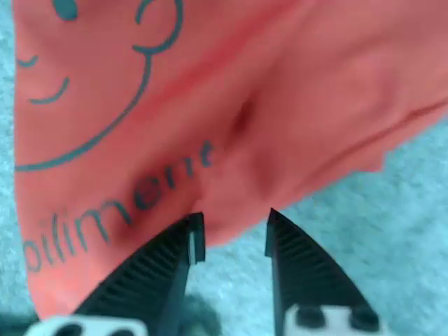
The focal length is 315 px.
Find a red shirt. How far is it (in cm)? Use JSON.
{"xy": [210, 105], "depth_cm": 13.3}
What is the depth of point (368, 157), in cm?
14.8
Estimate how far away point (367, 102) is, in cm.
13.7
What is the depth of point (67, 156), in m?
0.140
